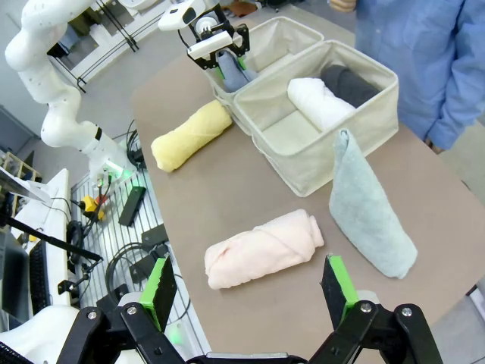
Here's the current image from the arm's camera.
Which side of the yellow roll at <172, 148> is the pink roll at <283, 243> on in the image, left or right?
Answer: Right.
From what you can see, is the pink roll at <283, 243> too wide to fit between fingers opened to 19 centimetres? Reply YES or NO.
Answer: NO.
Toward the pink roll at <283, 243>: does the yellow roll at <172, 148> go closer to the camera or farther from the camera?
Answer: Closer.
